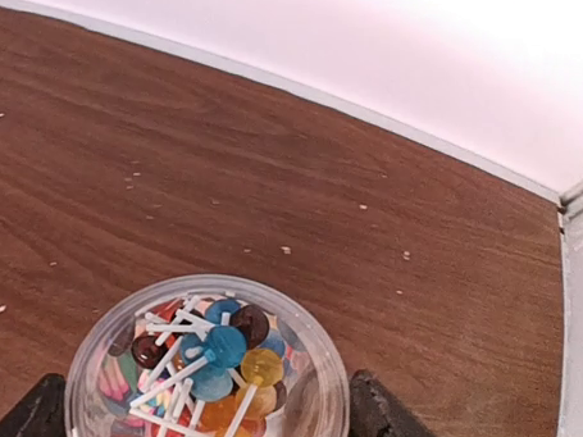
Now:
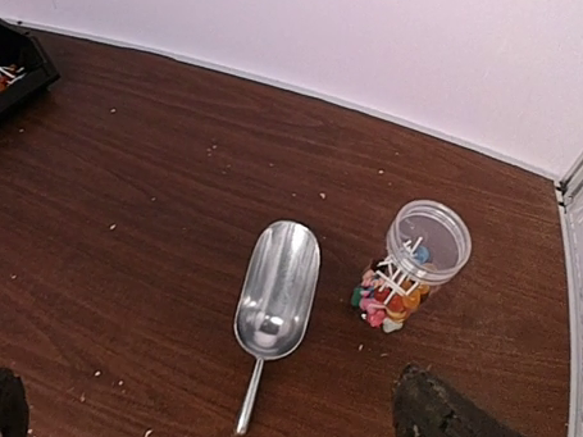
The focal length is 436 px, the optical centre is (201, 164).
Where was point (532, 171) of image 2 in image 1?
[535, 191]
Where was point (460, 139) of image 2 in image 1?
[458, 149]
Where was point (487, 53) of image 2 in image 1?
[514, 54]
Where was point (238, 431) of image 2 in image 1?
out of view
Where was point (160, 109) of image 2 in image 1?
[63, 111]
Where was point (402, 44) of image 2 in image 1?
[405, 29]
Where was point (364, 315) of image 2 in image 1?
hidden
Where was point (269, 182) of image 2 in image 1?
[213, 231]
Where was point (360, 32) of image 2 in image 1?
[348, 8]
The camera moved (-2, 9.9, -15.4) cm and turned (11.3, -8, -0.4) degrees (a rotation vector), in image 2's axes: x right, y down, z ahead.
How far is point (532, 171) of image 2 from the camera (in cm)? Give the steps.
In image 1: (535, 191)
Lens distortion: too large to triangulate
Depth by eye ≈ 48.6 cm
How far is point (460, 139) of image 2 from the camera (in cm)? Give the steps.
In image 1: (458, 149)
Lens distortion: too large to triangulate
Depth by eye ≈ 52.4 cm
